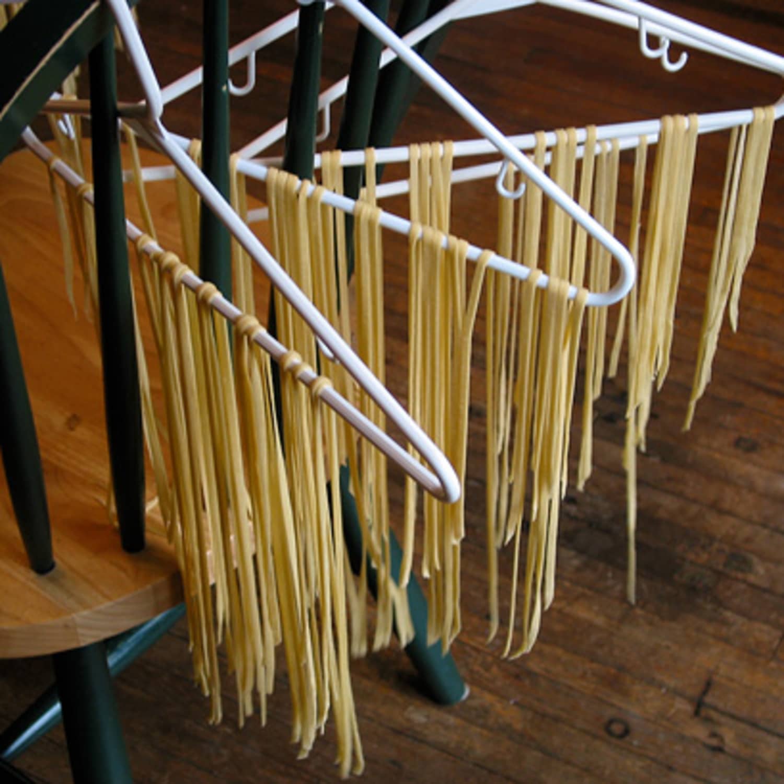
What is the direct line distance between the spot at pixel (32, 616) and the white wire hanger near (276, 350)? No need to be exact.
Approx. 276 mm.
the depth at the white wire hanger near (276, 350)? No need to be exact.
Approx. 1060 mm.
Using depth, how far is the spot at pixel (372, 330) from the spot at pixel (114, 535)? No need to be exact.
Approx. 247 mm.
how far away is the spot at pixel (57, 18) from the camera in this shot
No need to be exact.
Approx. 944 mm.
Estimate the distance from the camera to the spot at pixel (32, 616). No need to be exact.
Approx. 1189 mm.
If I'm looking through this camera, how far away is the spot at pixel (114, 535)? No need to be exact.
Approx. 1262 mm.
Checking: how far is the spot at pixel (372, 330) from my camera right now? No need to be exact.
Approx. 1179 mm.
